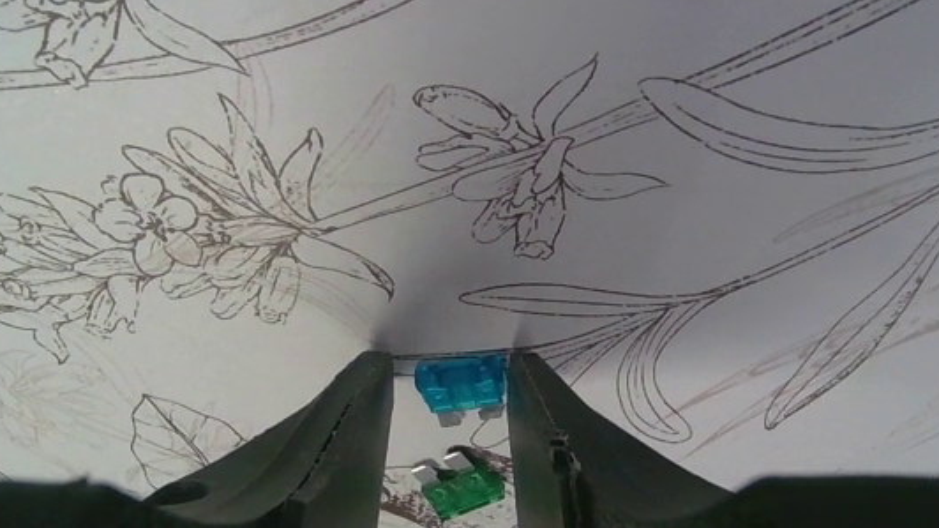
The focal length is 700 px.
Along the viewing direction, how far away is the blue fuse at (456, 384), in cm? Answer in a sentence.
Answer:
The blue fuse at (456, 384) sits 15.1 cm from the camera.
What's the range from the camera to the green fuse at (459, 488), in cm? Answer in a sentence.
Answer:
The green fuse at (459, 488) sits 17.5 cm from the camera.
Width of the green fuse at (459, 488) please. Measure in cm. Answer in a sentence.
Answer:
From the image, the width of the green fuse at (459, 488) is estimated at 1.8 cm.
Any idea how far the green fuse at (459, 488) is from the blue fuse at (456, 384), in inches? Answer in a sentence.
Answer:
distance from the green fuse at (459, 488) to the blue fuse at (456, 384) is roughly 1.5 in
